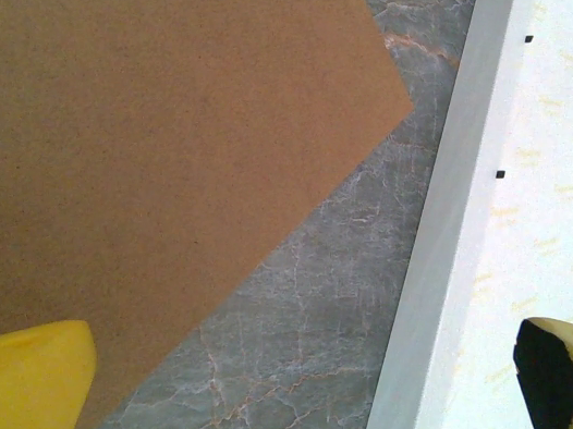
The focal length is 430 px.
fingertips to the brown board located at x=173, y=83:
0.093m
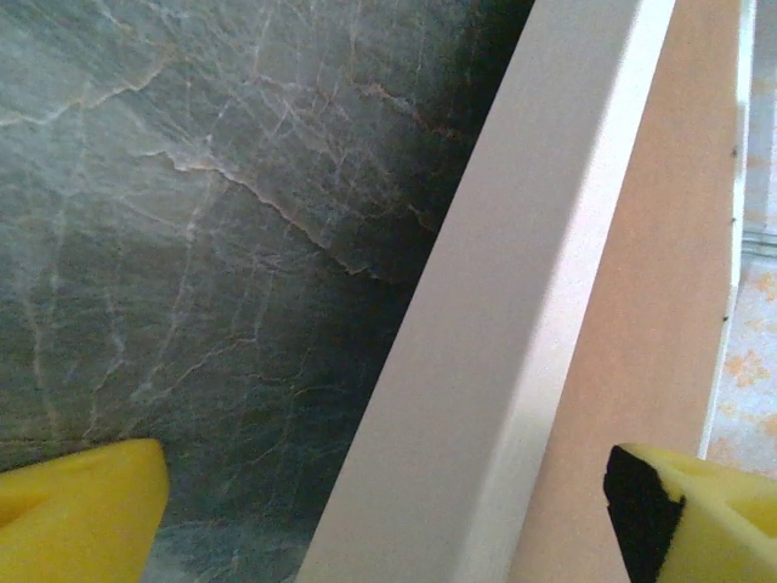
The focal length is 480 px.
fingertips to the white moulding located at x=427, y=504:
0.022m
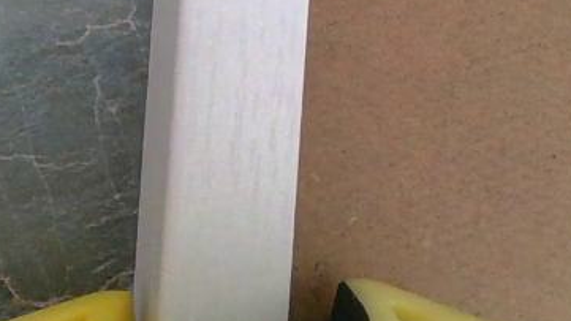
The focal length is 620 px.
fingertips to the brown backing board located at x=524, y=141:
0.062m
